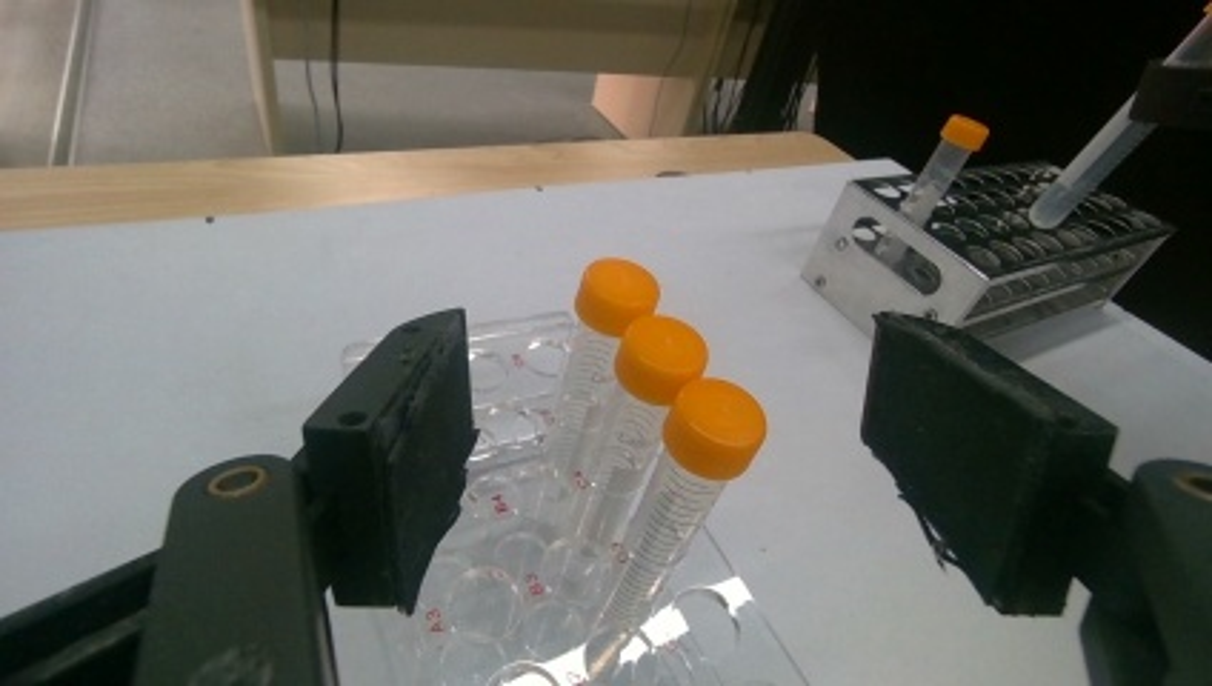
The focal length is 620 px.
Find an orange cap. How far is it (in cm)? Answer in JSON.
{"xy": [718, 418], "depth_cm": 13.1}
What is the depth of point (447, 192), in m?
0.442
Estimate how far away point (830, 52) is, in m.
1.423
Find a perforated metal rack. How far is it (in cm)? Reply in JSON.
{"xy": [981, 272], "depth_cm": 31.9}
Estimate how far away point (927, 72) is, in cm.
119.6
